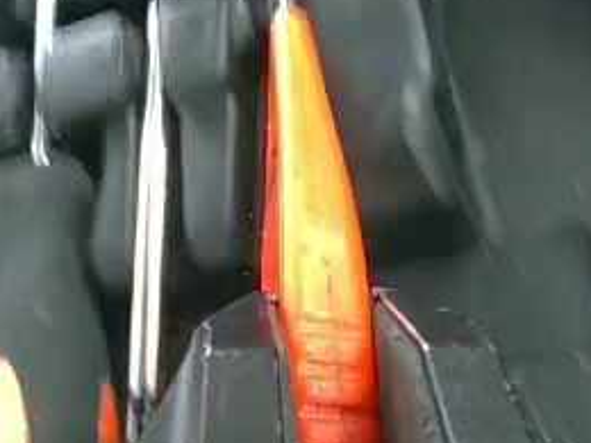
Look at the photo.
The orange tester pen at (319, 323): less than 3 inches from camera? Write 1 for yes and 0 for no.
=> 0
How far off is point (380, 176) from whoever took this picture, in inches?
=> About 4.7 inches.
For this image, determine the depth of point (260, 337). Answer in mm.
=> Looks like 81 millimeters.
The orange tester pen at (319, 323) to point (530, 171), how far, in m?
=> It comes to 0.047 meters.
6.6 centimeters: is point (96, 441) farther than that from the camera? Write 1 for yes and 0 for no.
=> 1
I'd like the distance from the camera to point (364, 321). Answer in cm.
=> Its depth is about 9.8 centimeters.
